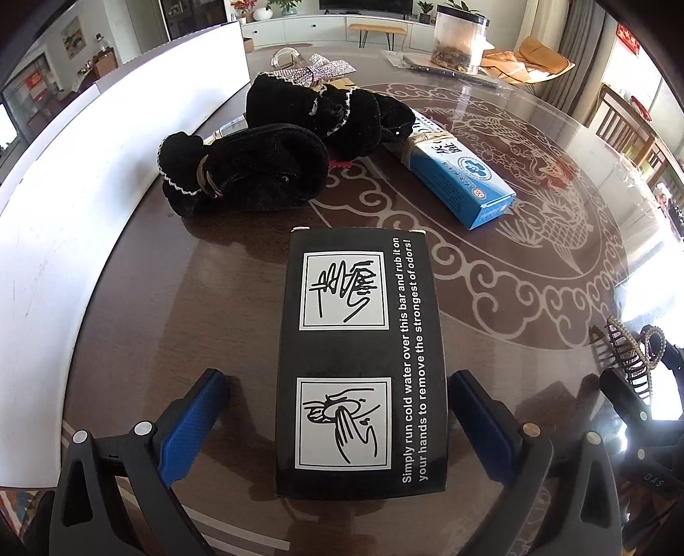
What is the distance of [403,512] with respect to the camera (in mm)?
81

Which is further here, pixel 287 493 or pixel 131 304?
pixel 131 304

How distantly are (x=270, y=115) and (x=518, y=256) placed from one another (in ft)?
0.57

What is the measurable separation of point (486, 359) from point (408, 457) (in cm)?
6.9

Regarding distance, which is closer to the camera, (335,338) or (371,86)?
(335,338)

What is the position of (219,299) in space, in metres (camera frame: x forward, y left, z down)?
(0.128, 0.064, 0.010)

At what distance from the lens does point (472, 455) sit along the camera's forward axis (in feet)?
0.30

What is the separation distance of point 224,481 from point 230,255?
0.12 metres

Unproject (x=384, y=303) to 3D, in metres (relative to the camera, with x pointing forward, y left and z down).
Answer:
(0.098, -0.016, 0.010)

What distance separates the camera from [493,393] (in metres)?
0.11

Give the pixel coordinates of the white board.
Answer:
[84, 170]

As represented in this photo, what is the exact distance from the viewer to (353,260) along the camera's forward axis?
0.11m

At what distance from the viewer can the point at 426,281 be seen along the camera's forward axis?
103 mm

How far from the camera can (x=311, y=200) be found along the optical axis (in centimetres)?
15.9

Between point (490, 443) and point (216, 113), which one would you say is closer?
point (490, 443)

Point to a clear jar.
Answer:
[460,40]

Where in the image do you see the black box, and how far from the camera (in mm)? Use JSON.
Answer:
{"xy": [359, 364], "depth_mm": 88}

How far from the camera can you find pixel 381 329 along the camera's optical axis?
0.09m

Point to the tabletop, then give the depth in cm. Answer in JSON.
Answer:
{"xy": [212, 278], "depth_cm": 13.4}

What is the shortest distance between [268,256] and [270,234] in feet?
0.05

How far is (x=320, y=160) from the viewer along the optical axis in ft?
0.41
